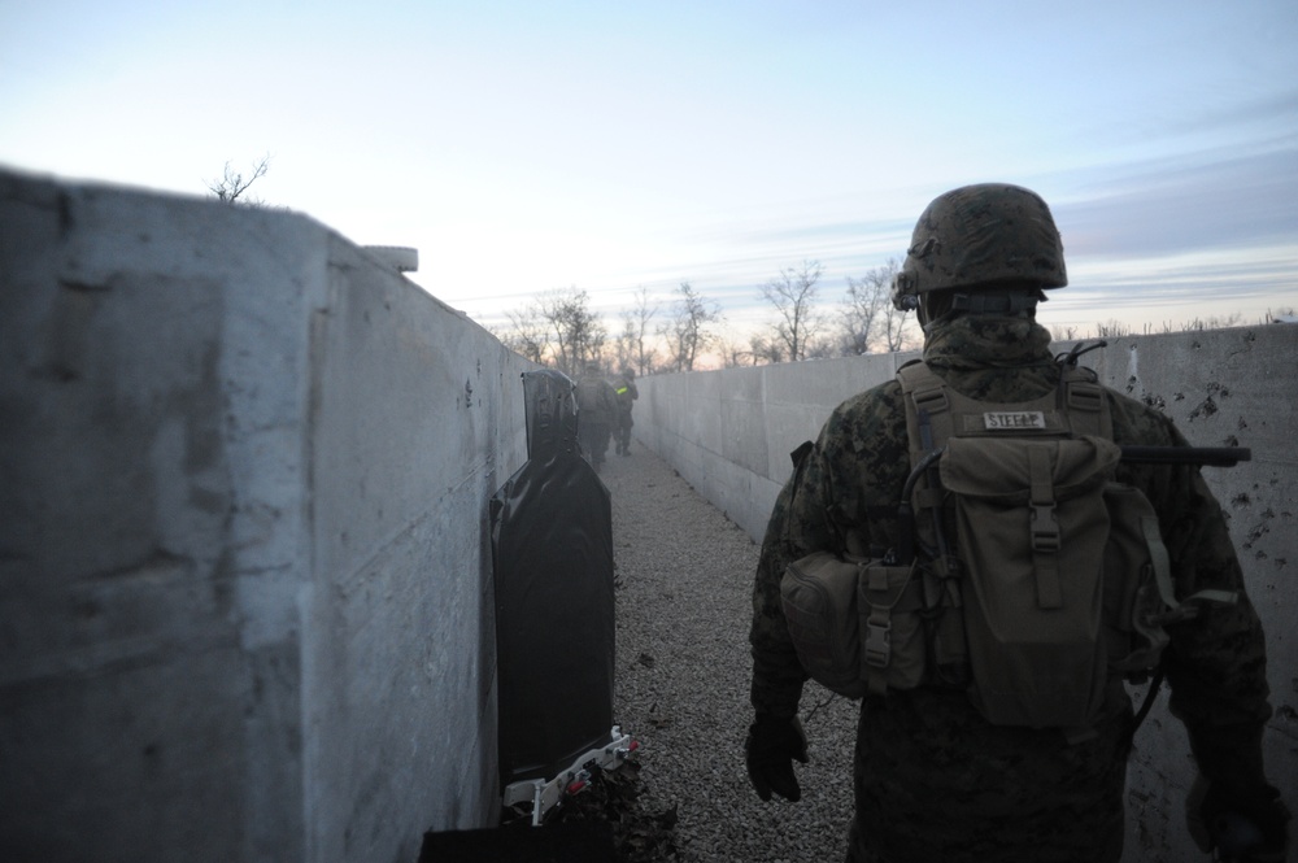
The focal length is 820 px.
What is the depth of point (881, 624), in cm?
117.7
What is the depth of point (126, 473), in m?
0.731
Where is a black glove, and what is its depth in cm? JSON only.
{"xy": [775, 755], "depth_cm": 142.0}
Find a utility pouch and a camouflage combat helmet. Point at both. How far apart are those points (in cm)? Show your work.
Utility pouch: at (856, 623), depth ~ 120.8 cm
Camouflage combat helmet: at (981, 244), depth ~ 129.3 cm
Gap across the image ~ 61.7 cm
Depth gap = 129.3 - 120.8 = 8.5 cm
Distance = sqrt(gap across the image**2 + depth gap**2) = sqrt(61.7**2 + 8.5**2) = 62.3 cm
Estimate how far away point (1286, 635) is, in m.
1.394
